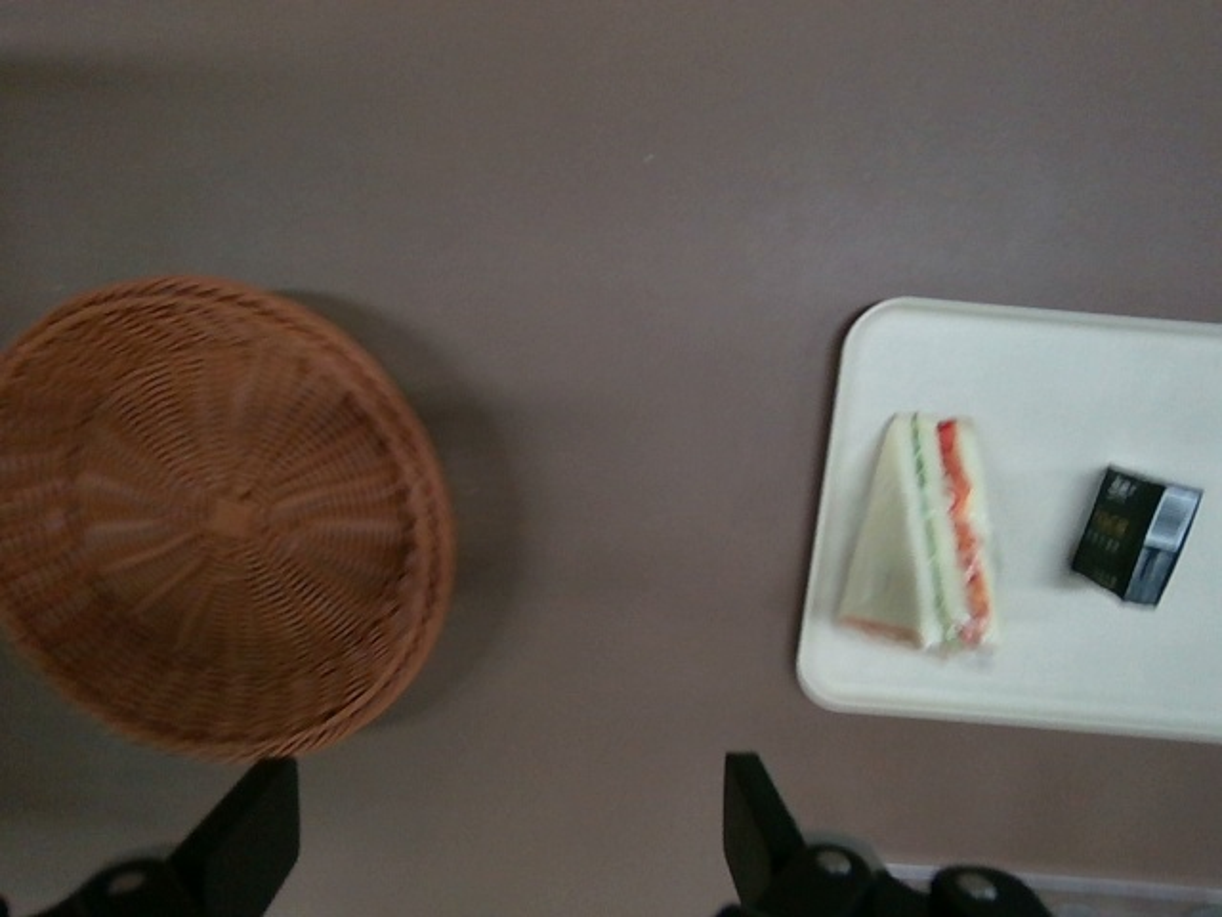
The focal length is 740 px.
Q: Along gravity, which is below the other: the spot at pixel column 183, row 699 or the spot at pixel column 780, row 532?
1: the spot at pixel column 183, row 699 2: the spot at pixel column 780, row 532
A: 2
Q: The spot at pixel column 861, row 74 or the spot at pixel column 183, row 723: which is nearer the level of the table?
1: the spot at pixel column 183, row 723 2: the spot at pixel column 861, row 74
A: 2
